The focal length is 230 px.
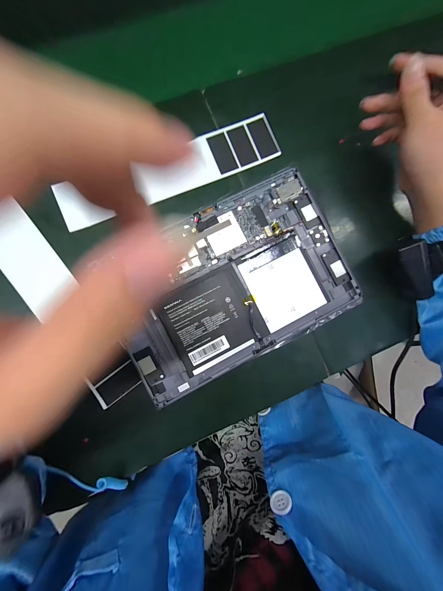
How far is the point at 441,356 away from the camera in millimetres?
288

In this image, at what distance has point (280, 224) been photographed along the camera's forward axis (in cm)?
26.6

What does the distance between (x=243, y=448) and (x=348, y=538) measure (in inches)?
6.48

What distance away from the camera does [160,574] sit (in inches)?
7.06

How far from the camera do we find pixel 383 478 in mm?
210

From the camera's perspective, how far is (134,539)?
199 mm

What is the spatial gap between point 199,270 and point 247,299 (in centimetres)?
6.0

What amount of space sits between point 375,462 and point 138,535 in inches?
8.79

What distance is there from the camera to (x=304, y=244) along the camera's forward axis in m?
0.267

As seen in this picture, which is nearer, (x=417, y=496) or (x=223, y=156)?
(x=417, y=496)

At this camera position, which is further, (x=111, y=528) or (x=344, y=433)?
(x=344, y=433)

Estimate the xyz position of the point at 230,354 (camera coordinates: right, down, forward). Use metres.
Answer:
(0.010, 0.064, 0.253)

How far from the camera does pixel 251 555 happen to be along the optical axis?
184mm

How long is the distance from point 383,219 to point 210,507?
1.288 feet

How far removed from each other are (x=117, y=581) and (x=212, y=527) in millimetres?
93

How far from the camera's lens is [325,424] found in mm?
275

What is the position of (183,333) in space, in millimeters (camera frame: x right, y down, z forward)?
(-40, 40, 249)

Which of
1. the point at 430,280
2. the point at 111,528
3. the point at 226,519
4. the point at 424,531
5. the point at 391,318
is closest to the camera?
the point at 424,531

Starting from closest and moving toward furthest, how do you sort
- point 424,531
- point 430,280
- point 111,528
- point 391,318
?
1. point 424,531
2. point 111,528
3. point 430,280
4. point 391,318

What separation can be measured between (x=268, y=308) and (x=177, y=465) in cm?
22.1

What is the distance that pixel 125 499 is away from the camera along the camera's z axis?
247mm

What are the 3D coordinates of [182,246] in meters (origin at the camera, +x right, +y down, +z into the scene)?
(-0.042, -0.053, 0.254)
